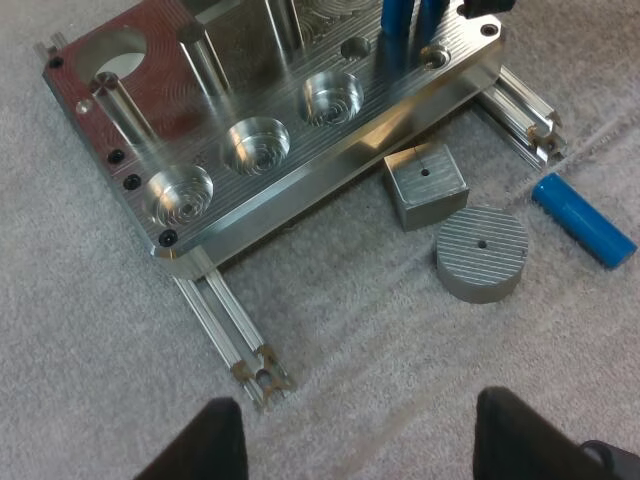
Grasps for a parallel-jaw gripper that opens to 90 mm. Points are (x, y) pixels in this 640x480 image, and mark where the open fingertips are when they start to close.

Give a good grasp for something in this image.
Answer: [[98, 136], [156, 100]]

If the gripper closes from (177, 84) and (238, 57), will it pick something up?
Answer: Yes

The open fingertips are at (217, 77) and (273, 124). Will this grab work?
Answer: No

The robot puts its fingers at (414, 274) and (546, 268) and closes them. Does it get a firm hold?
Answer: Yes

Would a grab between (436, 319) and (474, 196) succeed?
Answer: No

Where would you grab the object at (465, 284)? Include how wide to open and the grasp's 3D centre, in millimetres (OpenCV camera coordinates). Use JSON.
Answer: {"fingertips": [[417, 250], [541, 272]], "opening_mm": 71, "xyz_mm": [84, 6, 355]}

